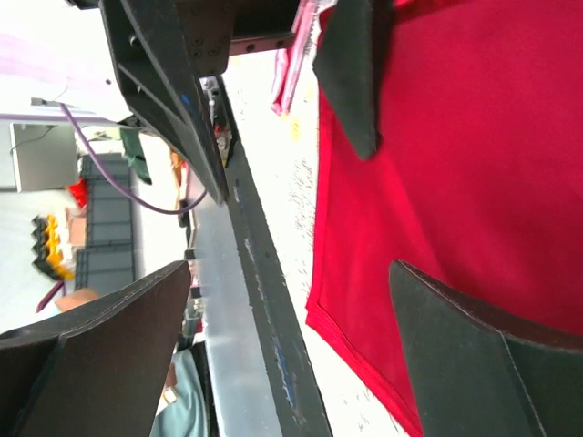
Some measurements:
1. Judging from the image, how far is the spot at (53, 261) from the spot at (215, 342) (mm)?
2127 millimetres
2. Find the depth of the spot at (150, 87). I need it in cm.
16.2 centimetres
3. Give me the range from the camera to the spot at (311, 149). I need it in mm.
291 millimetres
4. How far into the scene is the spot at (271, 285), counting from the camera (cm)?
40.0 centimetres
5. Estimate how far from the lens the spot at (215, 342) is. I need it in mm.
727 millimetres
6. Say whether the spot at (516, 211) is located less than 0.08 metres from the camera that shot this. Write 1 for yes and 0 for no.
0
